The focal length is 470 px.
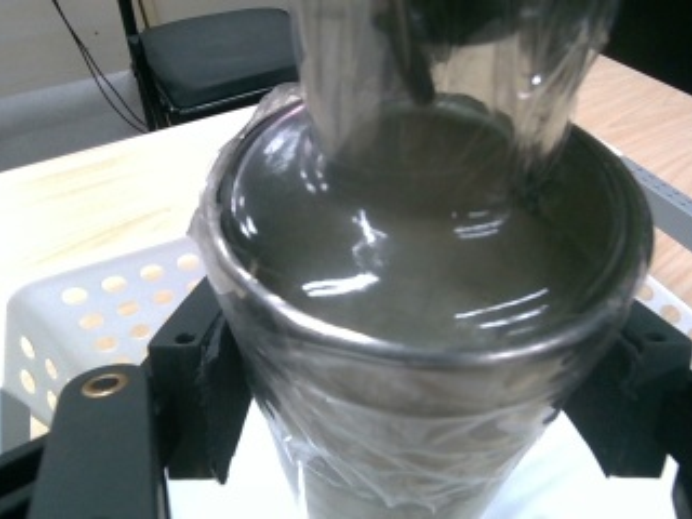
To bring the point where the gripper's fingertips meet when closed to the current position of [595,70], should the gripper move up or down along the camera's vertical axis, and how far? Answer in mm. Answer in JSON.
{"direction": "up", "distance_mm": 189}

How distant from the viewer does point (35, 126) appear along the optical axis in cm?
127.8

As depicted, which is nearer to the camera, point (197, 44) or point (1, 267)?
point (1, 267)

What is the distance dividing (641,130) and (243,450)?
0.378 metres

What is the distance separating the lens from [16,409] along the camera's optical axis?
13.8 centimetres

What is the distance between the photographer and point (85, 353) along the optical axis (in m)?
0.193

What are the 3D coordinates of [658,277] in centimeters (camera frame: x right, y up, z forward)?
(17.9, -1.1, 26.5)

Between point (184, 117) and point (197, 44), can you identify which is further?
point (197, 44)

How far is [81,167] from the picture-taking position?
33.5 centimetres

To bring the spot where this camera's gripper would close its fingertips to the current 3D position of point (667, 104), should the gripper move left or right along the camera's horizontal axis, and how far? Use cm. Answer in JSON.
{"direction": "right", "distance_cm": 26.6}

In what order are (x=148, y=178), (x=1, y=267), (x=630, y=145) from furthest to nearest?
1. (x=630, y=145)
2. (x=148, y=178)
3. (x=1, y=267)

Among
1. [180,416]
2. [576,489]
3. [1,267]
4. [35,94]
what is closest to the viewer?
[180,416]

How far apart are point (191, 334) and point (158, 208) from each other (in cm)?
25.4

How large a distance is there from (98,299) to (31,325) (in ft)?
0.076

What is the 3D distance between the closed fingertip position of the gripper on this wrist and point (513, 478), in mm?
125

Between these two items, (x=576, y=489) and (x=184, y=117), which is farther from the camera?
(x=184, y=117)

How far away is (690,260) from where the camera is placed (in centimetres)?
27.2

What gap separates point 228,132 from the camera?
0.365 m

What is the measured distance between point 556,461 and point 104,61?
1.402 m

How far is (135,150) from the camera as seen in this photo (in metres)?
0.349

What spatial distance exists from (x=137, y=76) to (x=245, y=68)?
0.203m

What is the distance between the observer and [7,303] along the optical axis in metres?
0.157

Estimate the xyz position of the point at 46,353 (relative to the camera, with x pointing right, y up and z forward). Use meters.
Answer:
(-0.109, -0.034, 0.172)

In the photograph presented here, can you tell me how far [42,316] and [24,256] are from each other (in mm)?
133

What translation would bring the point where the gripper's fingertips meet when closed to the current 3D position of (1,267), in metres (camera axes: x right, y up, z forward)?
(-0.209, 0.003, 0.156)

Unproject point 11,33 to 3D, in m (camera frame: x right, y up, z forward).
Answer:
(-0.787, 0.533, 1.110)

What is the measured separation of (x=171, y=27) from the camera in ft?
3.364
